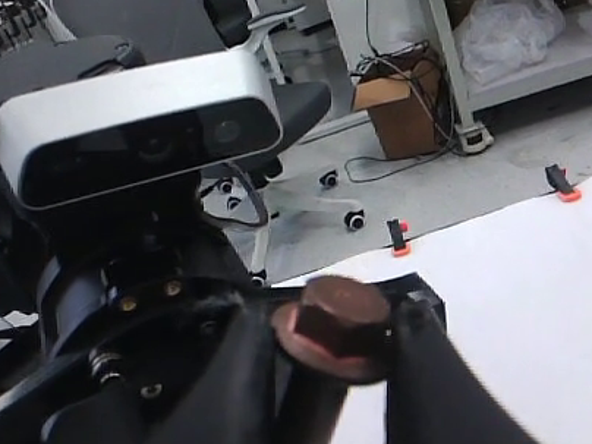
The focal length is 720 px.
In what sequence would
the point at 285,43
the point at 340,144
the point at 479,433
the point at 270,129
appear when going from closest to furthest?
the point at 479,433, the point at 270,129, the point at 340,144, the point at 285,43

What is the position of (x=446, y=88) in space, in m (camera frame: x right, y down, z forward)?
(0.510, -0.452, 2.371)

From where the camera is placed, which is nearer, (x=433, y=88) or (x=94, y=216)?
(x=94, y=216)

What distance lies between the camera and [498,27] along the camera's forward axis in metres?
2.33

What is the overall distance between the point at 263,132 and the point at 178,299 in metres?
0.05

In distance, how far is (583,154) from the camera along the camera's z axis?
6.866ft

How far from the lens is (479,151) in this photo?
91.50 inches

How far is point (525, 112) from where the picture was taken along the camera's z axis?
2454mm

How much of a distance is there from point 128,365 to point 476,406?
0.11 meters

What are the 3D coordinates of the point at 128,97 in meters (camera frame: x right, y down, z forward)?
(-0.042, -0.031, 0.179)

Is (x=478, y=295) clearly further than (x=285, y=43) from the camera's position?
No

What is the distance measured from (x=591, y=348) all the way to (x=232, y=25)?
2.92 meters

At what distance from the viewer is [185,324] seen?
0.619 ft

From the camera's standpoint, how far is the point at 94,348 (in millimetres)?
186

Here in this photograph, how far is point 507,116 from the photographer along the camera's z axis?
2.47 m

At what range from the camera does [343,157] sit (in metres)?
2.67

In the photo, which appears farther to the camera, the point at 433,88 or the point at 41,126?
the point at 433,88

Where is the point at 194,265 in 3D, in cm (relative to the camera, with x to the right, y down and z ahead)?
(-2.9, 1.2, 20.8)

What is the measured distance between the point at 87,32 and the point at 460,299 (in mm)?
1812

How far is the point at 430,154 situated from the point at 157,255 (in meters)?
2.30

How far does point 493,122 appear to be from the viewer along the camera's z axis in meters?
2.48

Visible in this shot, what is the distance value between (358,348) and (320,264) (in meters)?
1.99

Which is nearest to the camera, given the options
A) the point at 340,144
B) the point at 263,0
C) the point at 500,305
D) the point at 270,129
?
the point at 270,129
